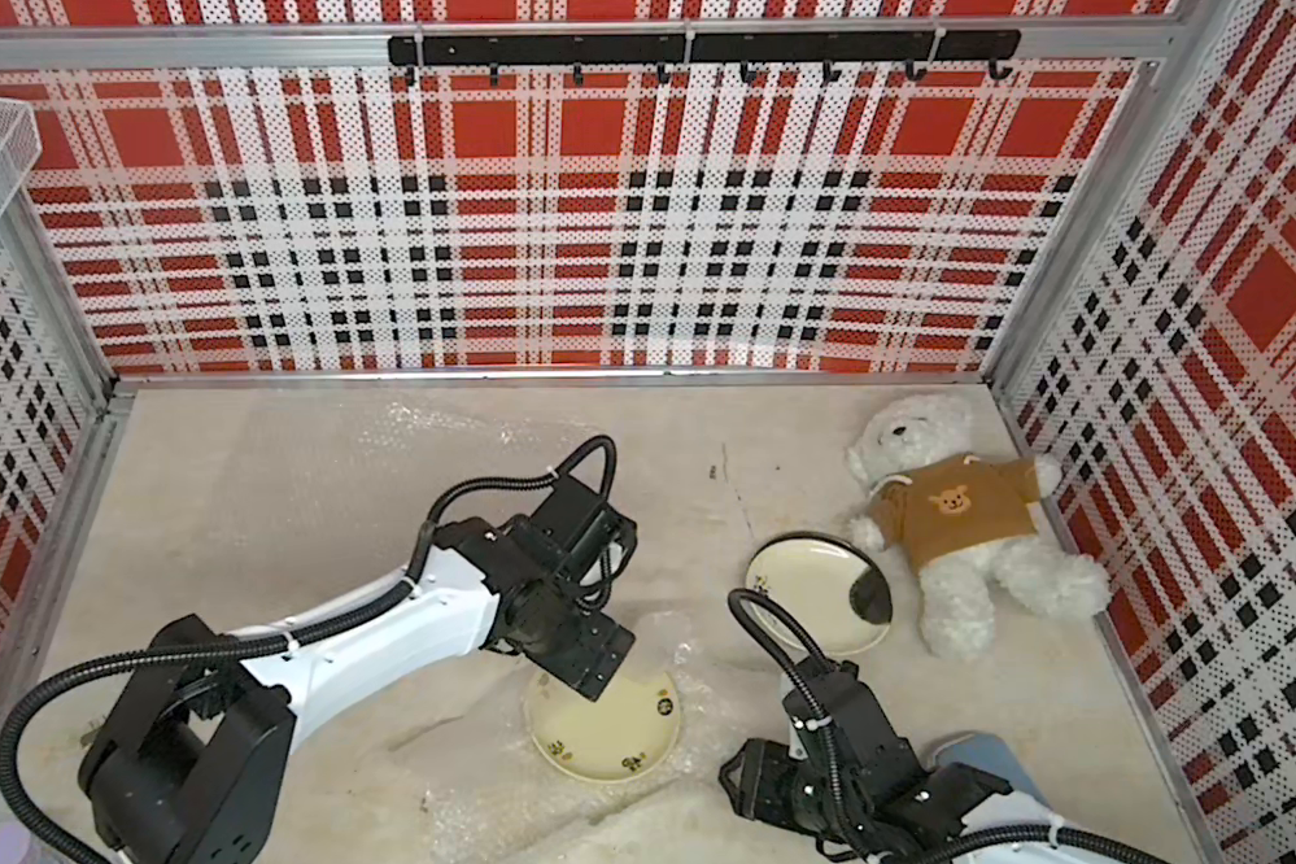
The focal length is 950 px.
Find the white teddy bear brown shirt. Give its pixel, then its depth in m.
(971, 524), 0.998 m
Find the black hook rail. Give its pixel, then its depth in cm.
(579, 49), 89.3 cm
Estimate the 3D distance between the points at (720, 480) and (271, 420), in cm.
56.0
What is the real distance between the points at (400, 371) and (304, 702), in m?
0.83
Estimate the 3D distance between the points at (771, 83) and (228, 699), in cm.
81.1
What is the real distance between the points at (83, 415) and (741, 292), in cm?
87.3
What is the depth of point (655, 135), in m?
1.02
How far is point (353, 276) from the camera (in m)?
1.17
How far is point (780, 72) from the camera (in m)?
0.96
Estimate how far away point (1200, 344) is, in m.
0.92
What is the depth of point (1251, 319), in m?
0.86
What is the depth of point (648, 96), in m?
0.98
